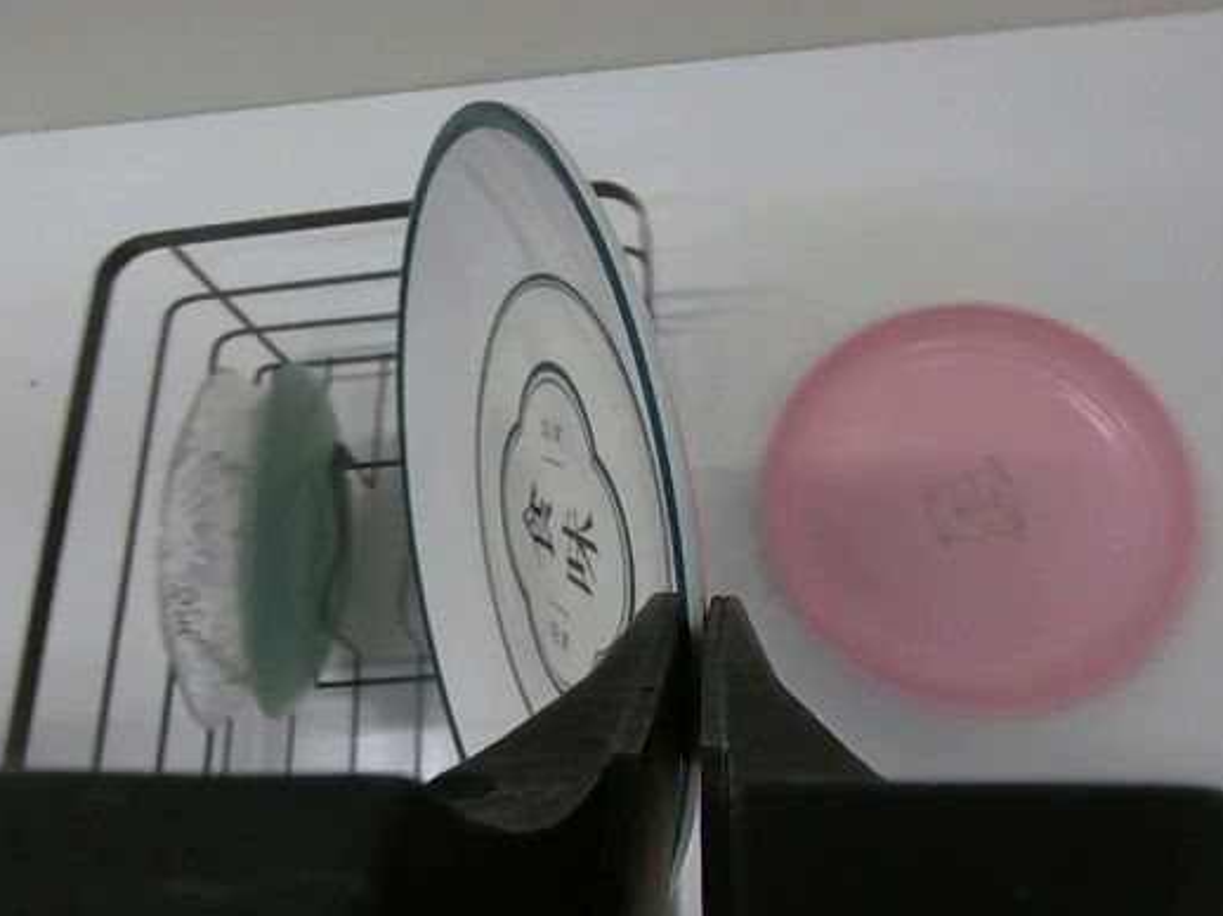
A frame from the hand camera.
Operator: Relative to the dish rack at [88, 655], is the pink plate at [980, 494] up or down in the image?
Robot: up
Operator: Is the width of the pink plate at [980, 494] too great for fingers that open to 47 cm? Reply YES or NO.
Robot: NO
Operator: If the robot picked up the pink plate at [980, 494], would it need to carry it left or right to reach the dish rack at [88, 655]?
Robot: left
